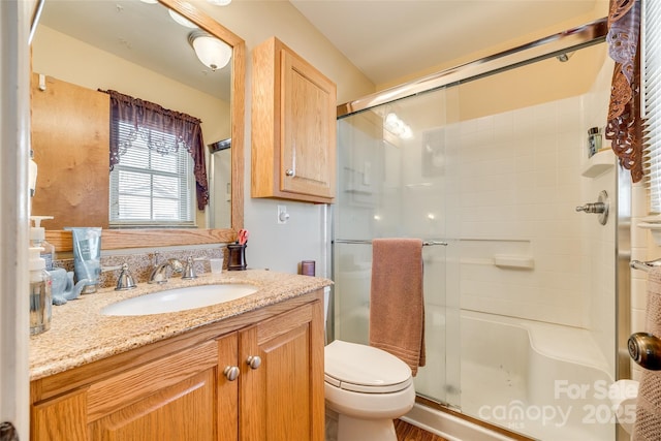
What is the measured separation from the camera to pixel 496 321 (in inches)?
79.4

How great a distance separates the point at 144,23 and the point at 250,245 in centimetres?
95

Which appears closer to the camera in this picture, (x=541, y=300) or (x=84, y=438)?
(x=84, y=438)

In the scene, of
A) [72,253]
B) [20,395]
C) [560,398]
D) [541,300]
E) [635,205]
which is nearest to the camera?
[20,395]

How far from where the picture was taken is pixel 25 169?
23 centimetres

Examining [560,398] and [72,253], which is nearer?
[72,253]

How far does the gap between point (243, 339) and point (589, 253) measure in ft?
6.96

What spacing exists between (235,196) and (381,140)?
1127mm

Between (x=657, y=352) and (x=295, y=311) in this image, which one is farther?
(x=295, y=311)

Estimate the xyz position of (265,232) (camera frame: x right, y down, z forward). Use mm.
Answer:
(-333, 64, 1432)

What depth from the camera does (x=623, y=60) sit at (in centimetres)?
85

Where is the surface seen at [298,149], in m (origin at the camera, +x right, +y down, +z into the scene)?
(-0.16, -0.36, 1.38)

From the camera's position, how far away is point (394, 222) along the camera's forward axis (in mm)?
1816

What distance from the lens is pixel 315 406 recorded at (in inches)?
36.8

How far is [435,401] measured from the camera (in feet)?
5.09

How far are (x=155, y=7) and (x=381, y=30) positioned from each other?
1366 millimetres

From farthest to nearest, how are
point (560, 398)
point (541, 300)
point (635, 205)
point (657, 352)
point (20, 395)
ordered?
point (541, 300)
point (560, 398)
point (635, 205)
point (657, 352)
point (20, 395)

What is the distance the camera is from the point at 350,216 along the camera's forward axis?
198 cm

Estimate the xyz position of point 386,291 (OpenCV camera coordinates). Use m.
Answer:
(0.32, 0.40, 1.57)

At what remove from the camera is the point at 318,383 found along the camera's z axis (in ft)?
3.13

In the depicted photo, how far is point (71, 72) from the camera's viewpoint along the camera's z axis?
0.84 meters

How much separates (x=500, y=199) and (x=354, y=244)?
1168 mm

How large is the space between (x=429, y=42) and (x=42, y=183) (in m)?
2.25
